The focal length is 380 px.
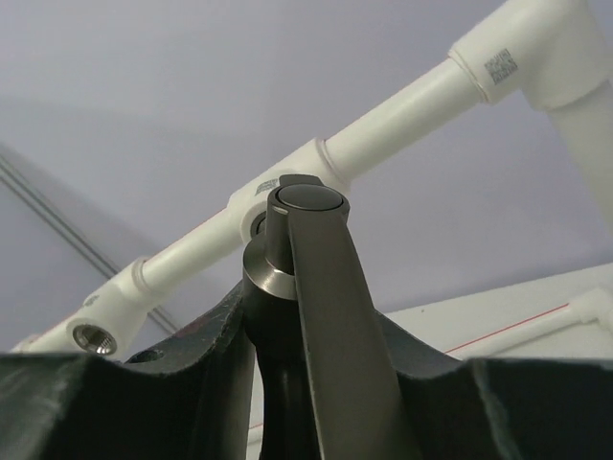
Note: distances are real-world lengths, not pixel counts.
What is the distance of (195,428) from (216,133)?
0.599 meters

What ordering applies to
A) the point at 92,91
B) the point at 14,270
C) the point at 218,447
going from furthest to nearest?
the point at 14,270 → the point at 92,91 → the point at 218,447

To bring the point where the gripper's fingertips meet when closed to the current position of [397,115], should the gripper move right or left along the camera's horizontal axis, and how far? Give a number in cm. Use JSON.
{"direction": "right", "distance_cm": 4.3}

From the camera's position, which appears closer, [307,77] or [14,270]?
[307,77]

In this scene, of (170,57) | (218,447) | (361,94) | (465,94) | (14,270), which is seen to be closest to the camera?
(218,447)

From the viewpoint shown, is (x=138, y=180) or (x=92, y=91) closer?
(x=92, y=91)

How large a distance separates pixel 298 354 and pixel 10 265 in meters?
0.977

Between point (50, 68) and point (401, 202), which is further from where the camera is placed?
point (50, 68)

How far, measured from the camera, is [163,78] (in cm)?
58.4

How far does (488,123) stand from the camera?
1.501ft

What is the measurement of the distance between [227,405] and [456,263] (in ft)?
1.869

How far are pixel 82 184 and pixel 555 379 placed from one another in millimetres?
946

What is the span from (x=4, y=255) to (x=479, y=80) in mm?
1006

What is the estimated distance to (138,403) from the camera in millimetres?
45

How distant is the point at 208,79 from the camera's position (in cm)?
55.8

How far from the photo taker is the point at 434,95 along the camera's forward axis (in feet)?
0.521

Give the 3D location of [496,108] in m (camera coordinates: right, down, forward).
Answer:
(0.227, -0.149, 0.445)

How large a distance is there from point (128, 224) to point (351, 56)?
628 millimetres

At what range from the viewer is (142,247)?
0.882 m

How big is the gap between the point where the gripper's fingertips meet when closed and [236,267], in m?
0.669

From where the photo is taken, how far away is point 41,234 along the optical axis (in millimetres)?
891

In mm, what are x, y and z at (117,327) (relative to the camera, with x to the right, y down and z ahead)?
(-117, 58, 230)

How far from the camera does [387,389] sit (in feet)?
0.204

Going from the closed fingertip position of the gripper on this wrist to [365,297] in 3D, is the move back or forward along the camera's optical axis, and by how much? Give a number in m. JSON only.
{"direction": "back", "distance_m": 0.067}

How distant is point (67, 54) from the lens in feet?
2.041

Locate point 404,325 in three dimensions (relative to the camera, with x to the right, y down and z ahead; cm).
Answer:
(16.9, 15.8, 64.3)

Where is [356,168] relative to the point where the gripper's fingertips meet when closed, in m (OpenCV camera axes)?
(0.027, -0.050, 0.025)
